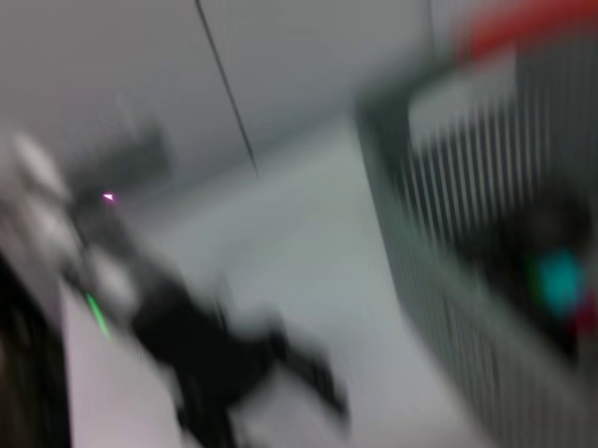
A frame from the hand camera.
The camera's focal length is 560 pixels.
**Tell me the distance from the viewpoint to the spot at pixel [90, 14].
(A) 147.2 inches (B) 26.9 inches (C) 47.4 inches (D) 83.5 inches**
B

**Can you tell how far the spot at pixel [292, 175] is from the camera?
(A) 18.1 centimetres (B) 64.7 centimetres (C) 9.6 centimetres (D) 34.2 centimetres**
B

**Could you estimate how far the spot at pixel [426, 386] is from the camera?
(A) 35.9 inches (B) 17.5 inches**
B

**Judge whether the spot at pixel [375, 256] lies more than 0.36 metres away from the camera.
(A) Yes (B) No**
A

